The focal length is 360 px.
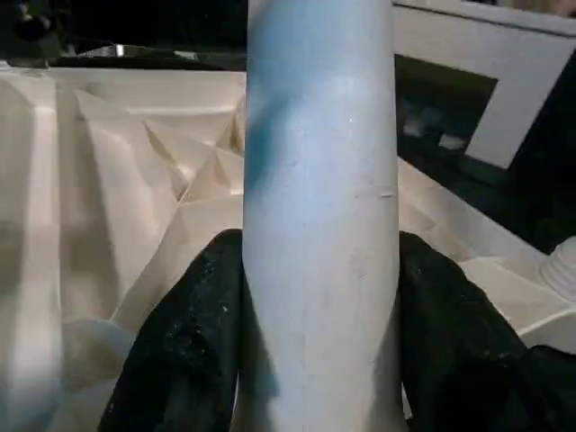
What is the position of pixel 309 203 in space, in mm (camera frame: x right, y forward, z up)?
(5, 79, 3)

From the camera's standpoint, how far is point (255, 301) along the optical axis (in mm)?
82

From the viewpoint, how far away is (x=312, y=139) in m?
0.081

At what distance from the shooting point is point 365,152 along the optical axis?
82 mm

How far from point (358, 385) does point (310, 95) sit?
0.215 feet

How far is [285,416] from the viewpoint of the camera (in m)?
0.074

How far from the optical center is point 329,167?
0.080 metres

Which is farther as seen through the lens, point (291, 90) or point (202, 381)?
point (291, 90)

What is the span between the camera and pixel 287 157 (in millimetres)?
83

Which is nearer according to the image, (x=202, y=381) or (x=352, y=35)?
(x=202, y=381)

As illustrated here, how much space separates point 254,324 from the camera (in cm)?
8.1

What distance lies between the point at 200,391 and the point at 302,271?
31 mm

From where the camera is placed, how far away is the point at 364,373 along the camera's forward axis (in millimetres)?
75

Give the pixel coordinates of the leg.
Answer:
[319, 226]

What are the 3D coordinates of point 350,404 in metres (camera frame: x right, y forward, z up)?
(0.013, 0.074, -0.039)

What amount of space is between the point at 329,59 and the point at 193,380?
0.245 feet

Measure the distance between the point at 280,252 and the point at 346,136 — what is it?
31 mm
